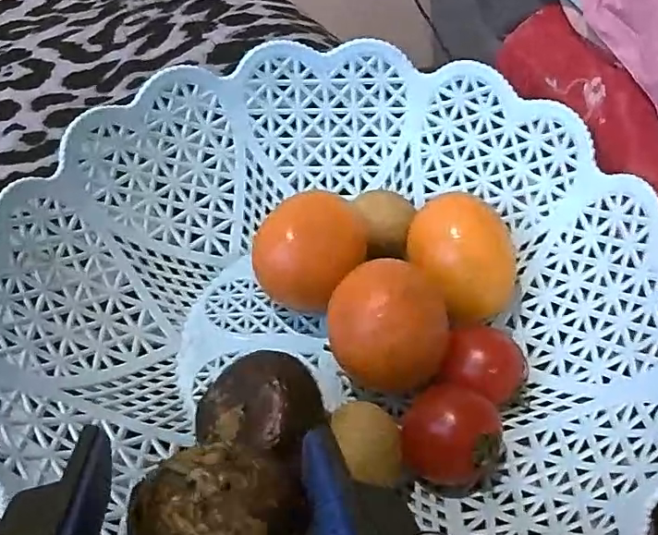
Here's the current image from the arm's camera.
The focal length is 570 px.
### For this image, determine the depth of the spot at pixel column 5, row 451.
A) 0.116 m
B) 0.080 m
A) 0.116 m

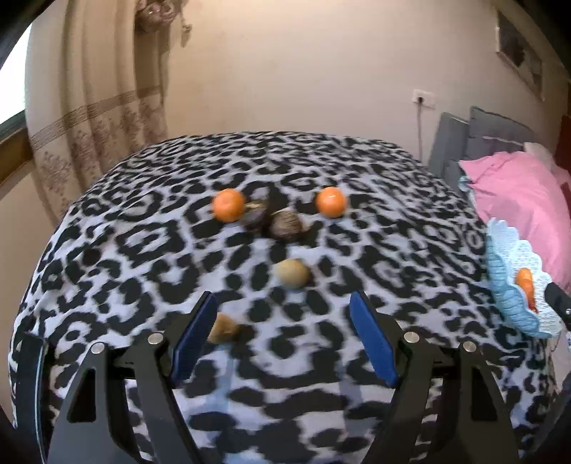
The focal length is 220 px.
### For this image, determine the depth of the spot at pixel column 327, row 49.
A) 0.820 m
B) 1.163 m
A) 0.820 m

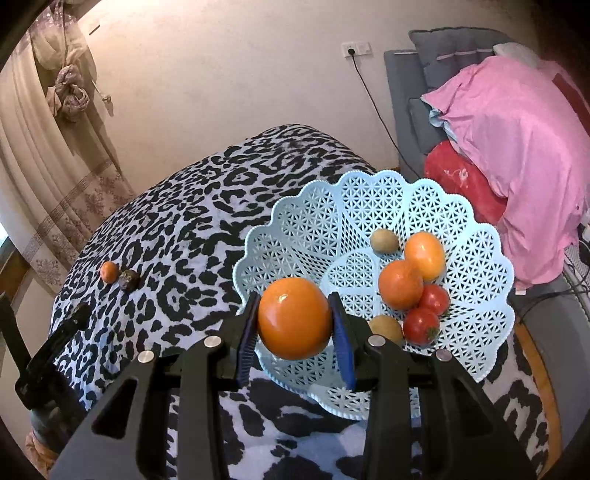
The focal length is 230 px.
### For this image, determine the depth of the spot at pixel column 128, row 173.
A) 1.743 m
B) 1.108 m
B) 1.108 m

